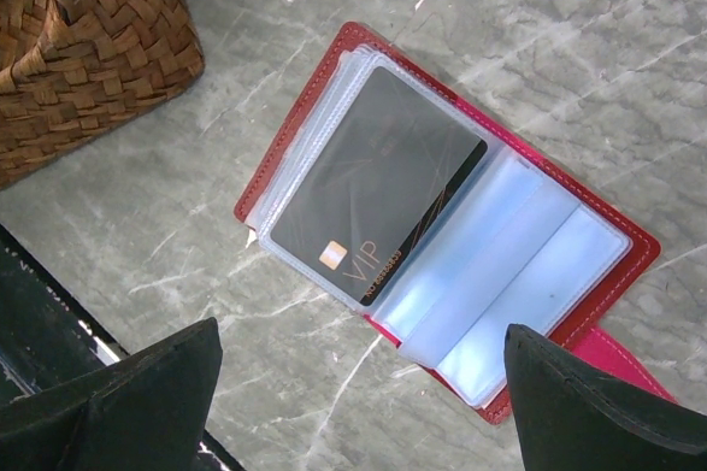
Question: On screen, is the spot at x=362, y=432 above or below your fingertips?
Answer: below

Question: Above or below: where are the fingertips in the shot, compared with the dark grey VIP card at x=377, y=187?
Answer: below

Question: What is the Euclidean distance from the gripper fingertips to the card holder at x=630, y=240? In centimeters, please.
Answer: 11.4

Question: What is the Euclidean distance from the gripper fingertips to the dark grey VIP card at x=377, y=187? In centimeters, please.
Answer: 8.3

